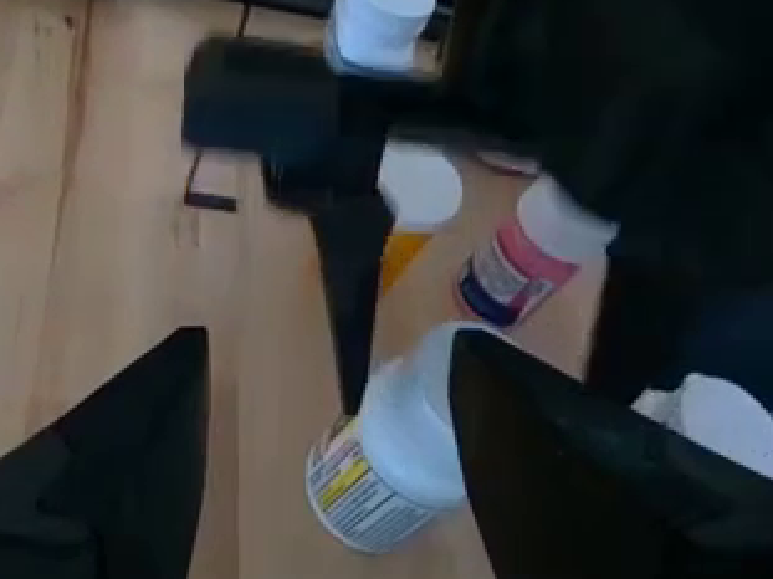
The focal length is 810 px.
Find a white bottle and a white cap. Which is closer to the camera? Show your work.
White bottle: at (381, 13), depth: about 36.7 cm
White cap: at (421, 180), depth: about 32.6 cm
Comparison: 32.6 < 36.7
Answer: white cap
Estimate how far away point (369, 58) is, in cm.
37.3
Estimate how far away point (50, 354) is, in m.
0.469
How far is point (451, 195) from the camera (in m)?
0.326
